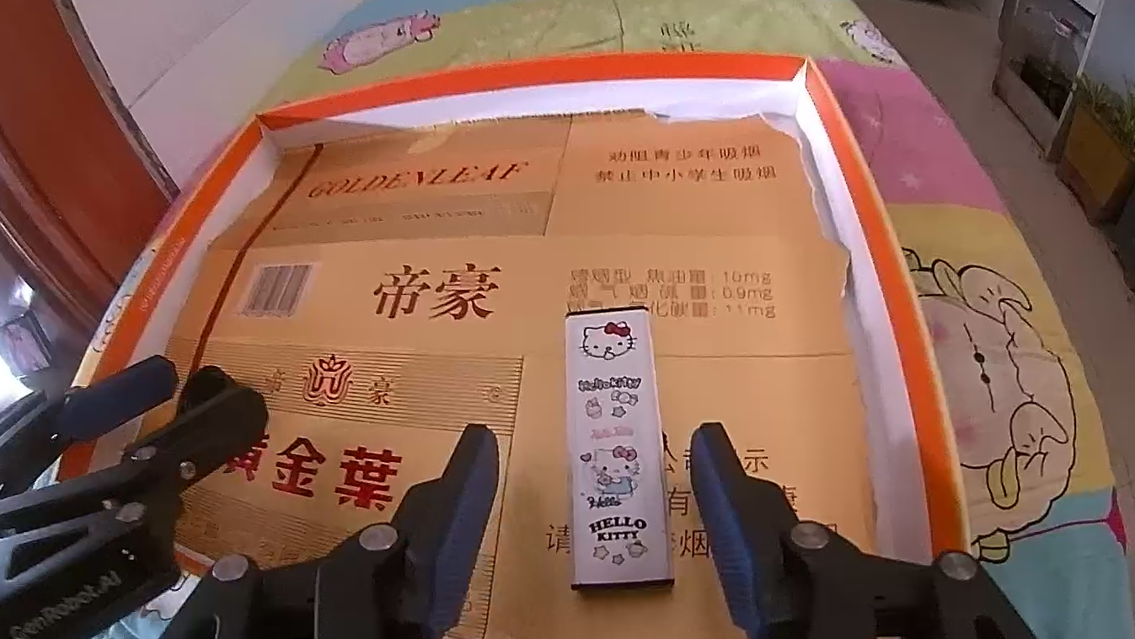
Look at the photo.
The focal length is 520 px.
Tell me if the Hello Kitty case at x=619, y=515 would slide into a 37 millimeters opening without touching the sides. (yes/no)
=> yes
please estimate depth for the Hello Kitty case at x=619, y=515
Roughly is fine.
=> Roughly 118 millimeters from the viewpoint.
